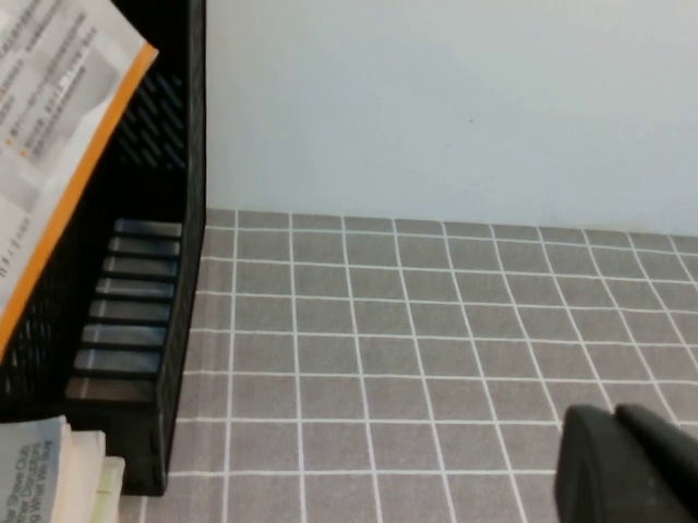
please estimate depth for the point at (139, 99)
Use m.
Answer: 0.500
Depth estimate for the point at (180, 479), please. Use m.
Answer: 0.416
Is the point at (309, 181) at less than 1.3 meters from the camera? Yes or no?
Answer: yes
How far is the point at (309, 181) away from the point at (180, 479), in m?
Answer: 0.287
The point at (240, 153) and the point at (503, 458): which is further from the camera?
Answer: point at (240, 153)
